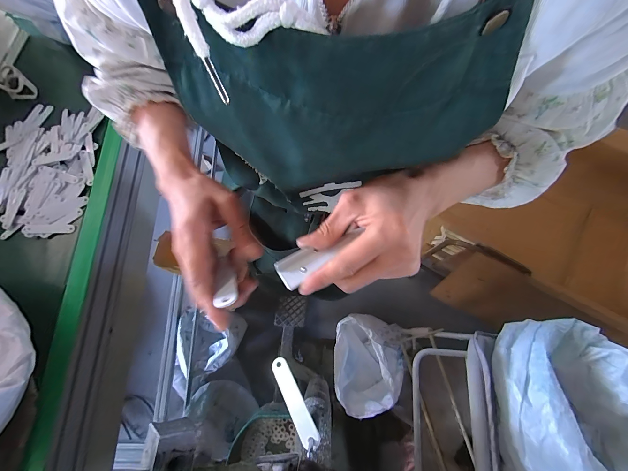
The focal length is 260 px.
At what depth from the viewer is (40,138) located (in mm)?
601

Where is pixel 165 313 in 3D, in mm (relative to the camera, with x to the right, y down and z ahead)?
(-727, 381, 1298)

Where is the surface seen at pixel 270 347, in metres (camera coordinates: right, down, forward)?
(-0.197, 0.505, 1.195)

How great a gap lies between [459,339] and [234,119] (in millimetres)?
986

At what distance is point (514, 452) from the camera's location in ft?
1.250

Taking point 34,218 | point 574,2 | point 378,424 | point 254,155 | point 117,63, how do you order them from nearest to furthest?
point 574,2
point 254,155
point 117,63
point 34,218
point 378,424

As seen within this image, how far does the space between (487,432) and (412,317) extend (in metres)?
0.804

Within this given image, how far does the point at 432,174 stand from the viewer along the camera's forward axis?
0.744 ft

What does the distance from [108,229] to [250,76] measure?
0.572 m

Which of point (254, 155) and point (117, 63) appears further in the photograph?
point (117, 63)

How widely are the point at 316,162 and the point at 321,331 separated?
3.626 ft

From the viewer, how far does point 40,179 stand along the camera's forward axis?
561 millimetres

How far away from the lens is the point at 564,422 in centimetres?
33.9

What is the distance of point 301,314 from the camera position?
1130 mm

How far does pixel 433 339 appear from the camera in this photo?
0.970m

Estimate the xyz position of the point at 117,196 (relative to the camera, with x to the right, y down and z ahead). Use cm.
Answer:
(-43.8, -8.6, 58.8)

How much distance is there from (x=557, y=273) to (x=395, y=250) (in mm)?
1397

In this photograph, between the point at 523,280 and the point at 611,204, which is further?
the point at 611,204

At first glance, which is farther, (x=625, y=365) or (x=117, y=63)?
(x=625, y=365)

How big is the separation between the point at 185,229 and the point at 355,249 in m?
0.137

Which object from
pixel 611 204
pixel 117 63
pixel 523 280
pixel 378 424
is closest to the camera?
pixel 117 63

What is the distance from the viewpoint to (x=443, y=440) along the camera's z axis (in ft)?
3.260

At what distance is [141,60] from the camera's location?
26.2cm
